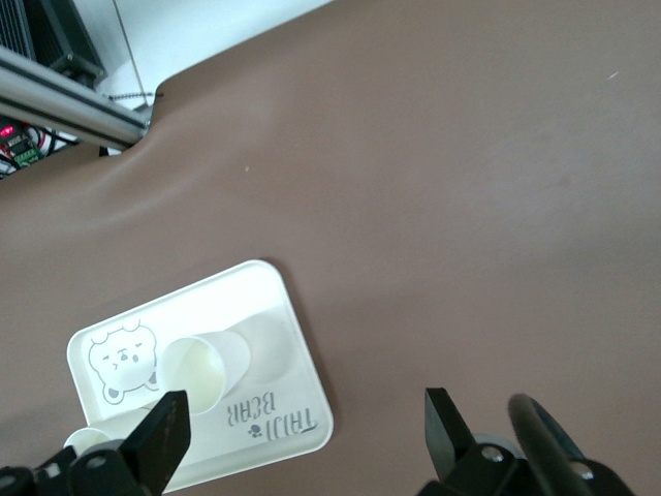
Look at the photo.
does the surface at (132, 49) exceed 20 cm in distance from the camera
Yes.

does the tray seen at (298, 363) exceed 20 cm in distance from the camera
Yes.

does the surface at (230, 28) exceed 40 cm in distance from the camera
Yes.

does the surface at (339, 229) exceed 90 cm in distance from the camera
No.

